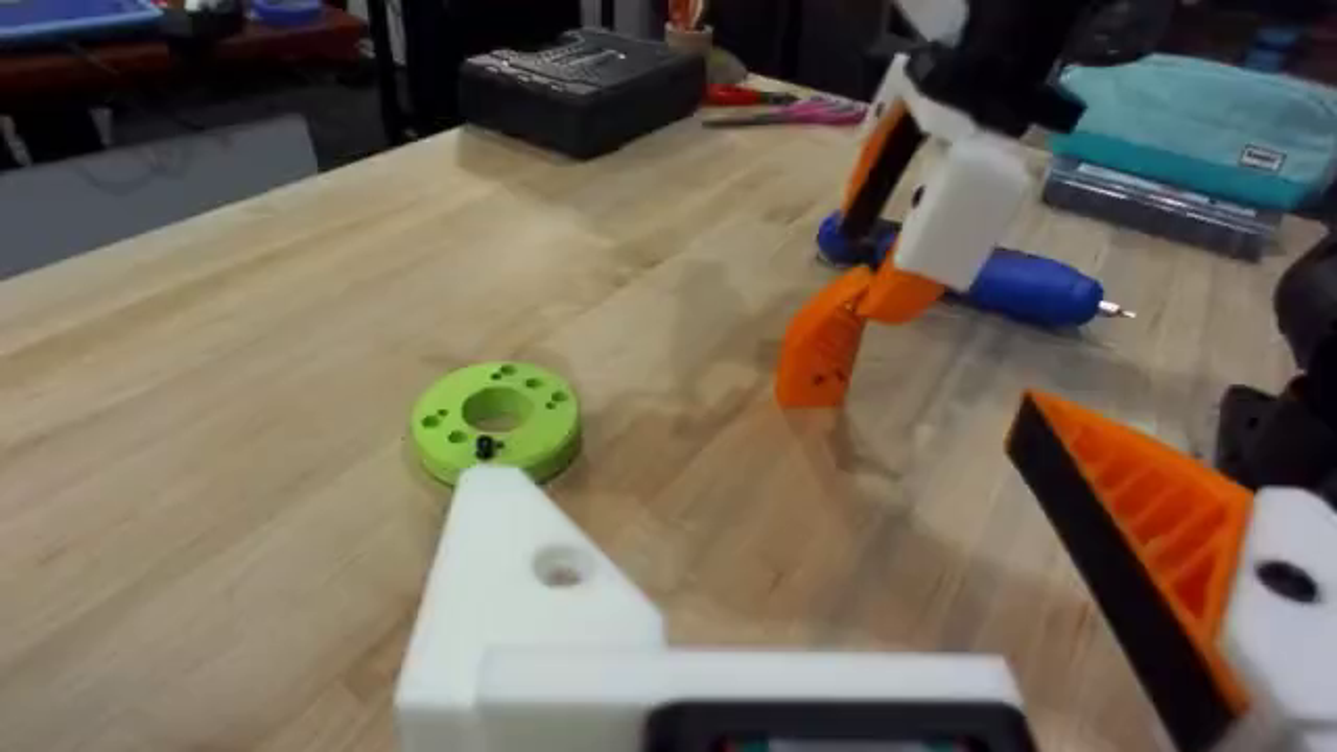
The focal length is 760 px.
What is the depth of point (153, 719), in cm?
28.4
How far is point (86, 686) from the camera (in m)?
0.293
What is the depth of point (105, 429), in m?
0.403
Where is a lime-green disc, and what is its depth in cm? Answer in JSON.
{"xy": [504, 406], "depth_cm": 42.6}
